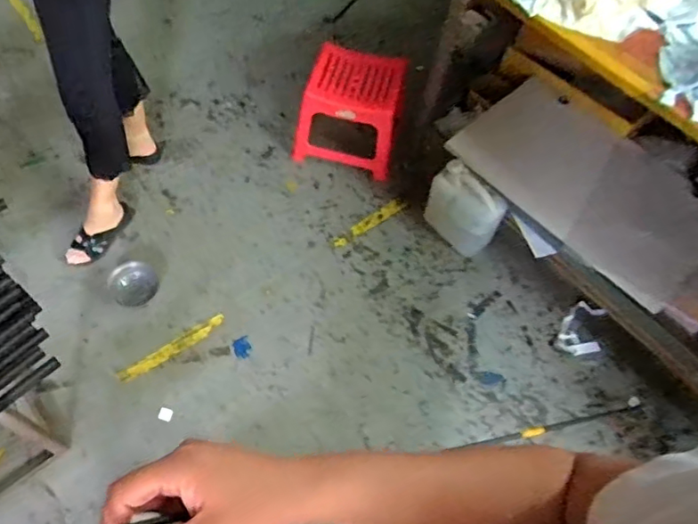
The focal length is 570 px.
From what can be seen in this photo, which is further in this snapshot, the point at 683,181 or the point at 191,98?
the point at 191,98

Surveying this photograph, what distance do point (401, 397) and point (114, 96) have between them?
1013mm

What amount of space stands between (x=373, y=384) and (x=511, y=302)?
1.486 ft

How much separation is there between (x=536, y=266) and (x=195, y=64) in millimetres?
1262

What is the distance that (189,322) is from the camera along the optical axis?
58.48 inches

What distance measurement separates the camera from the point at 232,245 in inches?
62.37

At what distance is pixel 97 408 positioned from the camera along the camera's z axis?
135.5 centimetres

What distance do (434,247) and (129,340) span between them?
865mm

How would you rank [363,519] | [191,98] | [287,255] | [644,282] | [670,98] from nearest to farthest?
[363,519] < [670,98] < [644,282] < [287,255] < [191,98]

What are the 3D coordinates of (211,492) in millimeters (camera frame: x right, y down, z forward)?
(-80, 134, 325)

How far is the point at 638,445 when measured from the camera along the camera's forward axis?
1.42 m

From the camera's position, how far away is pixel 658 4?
110.5 centimetres

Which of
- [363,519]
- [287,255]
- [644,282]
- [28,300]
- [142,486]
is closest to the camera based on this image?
[142,486]

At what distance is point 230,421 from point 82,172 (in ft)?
2.70

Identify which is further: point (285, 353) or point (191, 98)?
point (191, 98)

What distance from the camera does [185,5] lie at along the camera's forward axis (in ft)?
6.57

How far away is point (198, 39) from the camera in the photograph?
1943mm

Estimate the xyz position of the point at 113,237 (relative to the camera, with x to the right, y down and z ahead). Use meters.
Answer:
(-0.660, -0.069, 1.545)

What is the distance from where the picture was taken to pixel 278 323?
1490mm

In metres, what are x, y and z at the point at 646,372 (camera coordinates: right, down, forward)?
(0.736, 0.273, 1.469)

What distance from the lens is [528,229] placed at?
1459 millimetres

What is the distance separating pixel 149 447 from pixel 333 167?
0.92 m
